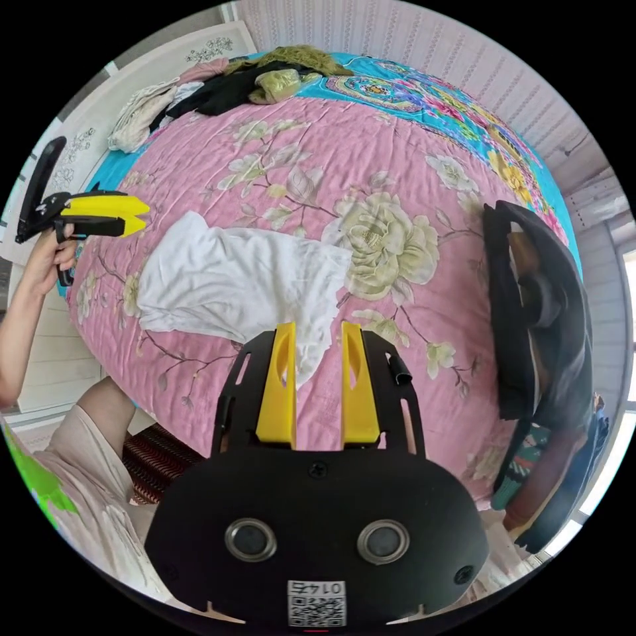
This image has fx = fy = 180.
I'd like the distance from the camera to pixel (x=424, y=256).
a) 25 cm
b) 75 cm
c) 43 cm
a
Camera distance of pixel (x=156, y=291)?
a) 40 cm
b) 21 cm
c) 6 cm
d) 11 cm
b
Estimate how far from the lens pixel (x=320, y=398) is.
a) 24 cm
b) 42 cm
a
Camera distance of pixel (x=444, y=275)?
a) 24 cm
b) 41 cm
a
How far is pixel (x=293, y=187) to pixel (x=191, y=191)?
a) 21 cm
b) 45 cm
a
